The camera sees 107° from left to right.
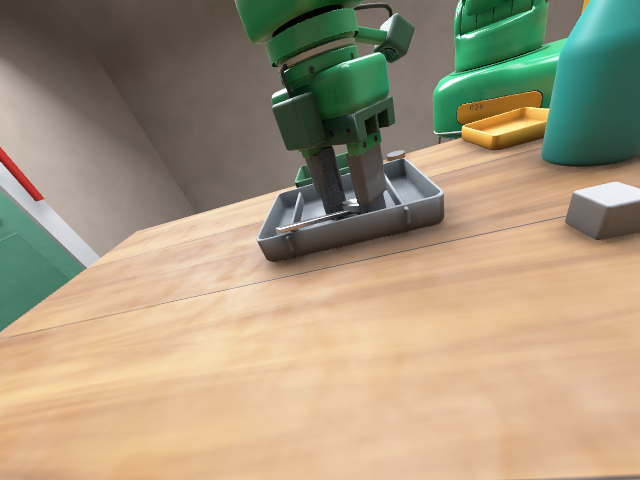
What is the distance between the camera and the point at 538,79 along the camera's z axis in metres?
0.455

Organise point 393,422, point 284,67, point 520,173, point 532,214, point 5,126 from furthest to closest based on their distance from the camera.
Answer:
point 5,126, point 520,173, point 532,214, point 284,67, point 393,422

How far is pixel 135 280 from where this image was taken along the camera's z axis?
309 mm

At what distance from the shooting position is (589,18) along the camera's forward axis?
0.185 meters

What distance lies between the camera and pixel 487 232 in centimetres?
18.9

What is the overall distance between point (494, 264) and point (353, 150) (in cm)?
13.1

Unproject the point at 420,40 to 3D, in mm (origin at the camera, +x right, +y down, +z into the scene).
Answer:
(800, -1588, 1876)

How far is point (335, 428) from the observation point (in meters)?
0.110

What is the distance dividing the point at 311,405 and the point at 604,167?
1.041ft

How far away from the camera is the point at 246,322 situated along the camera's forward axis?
0.185 m

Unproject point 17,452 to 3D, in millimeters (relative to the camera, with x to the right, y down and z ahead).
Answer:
(-192, 135, 149)

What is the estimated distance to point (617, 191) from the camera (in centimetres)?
14.7

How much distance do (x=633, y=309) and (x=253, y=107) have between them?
8.248ft

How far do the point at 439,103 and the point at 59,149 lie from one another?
2187 millimetres

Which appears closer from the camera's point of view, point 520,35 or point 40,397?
point 40,397

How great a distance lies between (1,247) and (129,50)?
2.055 meters

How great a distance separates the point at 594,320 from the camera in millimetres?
116

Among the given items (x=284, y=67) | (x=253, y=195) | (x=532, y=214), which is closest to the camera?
(x=284, y=67)

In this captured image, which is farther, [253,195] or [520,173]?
[253,195]

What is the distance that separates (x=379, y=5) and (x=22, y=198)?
185.8cm

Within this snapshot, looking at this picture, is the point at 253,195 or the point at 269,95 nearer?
the point at 269,95

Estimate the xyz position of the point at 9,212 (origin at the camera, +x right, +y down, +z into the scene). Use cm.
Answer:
(-109.5, -9.7, 83.1)

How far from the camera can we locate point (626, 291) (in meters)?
0.122
